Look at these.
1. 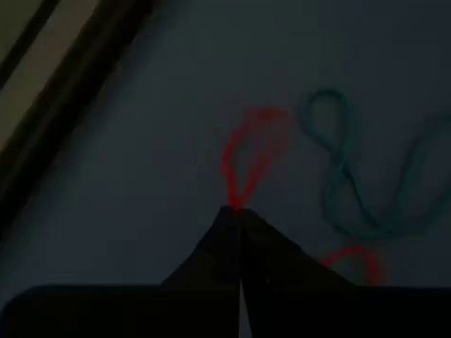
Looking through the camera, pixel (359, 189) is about 14.5 centimetres away.
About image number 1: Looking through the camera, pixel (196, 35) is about 17.0 centimetres away.
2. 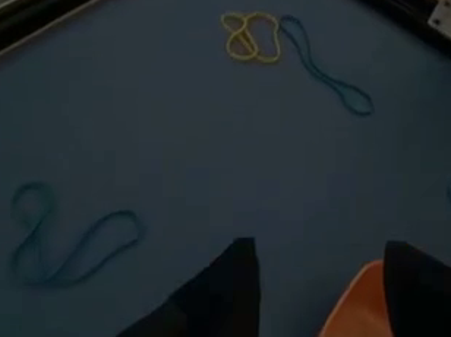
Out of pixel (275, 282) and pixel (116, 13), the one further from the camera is pixel (116, 13).
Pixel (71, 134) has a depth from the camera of 38.0 centimetres.
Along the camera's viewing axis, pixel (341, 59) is 51.0 centimetres out.
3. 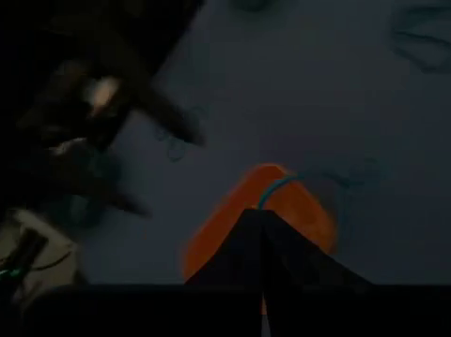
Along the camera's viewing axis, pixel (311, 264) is 6.5 centimetres out.
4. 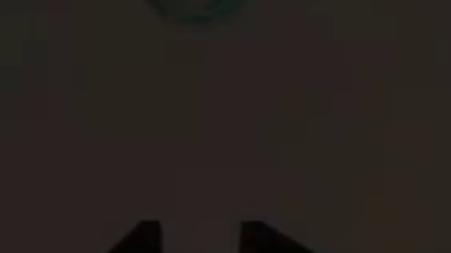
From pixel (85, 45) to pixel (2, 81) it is 2.9 centimetres.
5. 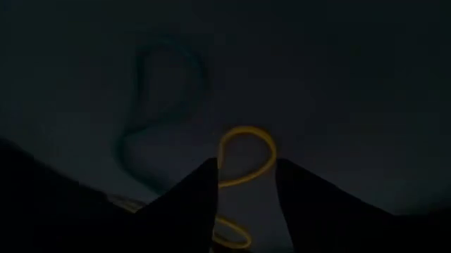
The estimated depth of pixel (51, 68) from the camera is 9.8 centimetres.
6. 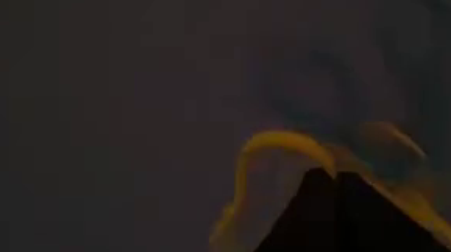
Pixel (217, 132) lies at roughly 22.4 centimetres from the camera.
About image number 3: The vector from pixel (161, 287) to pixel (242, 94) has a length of 41.8 centimetres.
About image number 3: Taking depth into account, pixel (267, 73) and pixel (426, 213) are 26.0 centimetres apart.
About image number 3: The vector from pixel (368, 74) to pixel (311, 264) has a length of 32.2 centimetres.
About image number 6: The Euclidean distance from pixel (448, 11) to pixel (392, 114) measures 4.6 centimetres.
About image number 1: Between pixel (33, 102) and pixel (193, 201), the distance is 10.1 centimetres.
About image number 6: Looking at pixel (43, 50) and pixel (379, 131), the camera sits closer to pixel (379, 131).
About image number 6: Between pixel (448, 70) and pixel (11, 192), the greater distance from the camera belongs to pixel (11, 192).
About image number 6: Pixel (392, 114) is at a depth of 20.0 centimetres.
